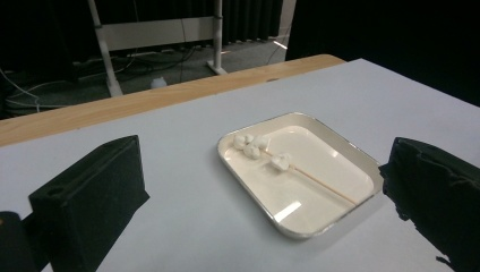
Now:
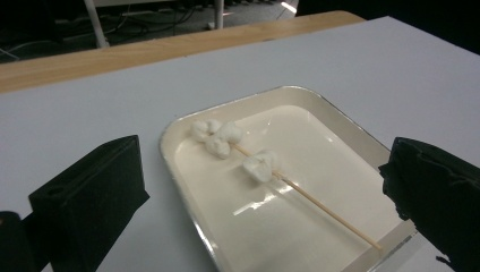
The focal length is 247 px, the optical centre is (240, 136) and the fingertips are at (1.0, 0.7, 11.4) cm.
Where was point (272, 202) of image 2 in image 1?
[290, 183]
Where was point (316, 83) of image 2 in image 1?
[311, 110]
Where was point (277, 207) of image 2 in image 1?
[294, 186]
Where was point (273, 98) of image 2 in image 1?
[283, 120]
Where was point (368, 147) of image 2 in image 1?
[351, 152]
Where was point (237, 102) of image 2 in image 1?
[261, 124]
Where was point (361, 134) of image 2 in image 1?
[345, 143]
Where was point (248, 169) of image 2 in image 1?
[274, 162]
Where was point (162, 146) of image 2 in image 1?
[219, 151]
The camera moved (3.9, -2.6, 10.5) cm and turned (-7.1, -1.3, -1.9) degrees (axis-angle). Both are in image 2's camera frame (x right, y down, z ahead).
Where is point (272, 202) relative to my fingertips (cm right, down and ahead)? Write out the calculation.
Match in image 1: (290, 183)
Lens distortion: small
With the camera's turn undone = (290, 183) rotated by (7.1, 1.3, 1.9) degrees = (294, 154)
Shift in y = 154 − 202 = -48 px
Pixels from centre = 154 − 136 = 18 px
Depth = (focal length × move down − pixels from centre × move ahead) / shift = (247 × (-2.6) − 18 × 10.5) / (-48) = (-642.2 − 189) / (-48) = -831.2 / (-48) = 17.3 cm
Right of the camera = (x − centre x) × depth / focal length = (272 − 240) × 17.3 / 247 = 2.2 cm
Down from the camera = (y − centre y) × depth / focal length = (202 − 136) × 17.3 / 247 = 4.6 cm
Offset = (right, down, depth) − fingertips = (2.2, 4.6, 17.3) − (1.0, 0.7, 11.4) = (1.2, 3.9, 5.9) cm
Is that point where the fingertips would close? no
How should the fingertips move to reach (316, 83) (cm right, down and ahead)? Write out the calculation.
Match in image 1: (311, 110)
Lens distortion: small
With the camera's turn undone = (311, 110) rotated by (7.1, 1.3, 1.9) degrees = (320, 81)
Shift in x = 320 − 316 = 4 px, too small to triangulate
Estimated depth ≈ 28.0 cm
Right of the camera = (x − centre x) × depth / focal length = (316 − 240) × 28.0 / 247 = 8.6 cm
Down from the camera = (y − centre y) × depth / focal length = (83 − 136) × 28.0 / 247 = -6.0 cm
Offset = (right, down, depth) − fingertips = (8.6, -6.0, 28.0) − (1.0, 0.7, 11.4) = (7.6, -6.7, 16.6) cm
Is that point where the fingertips would close? no
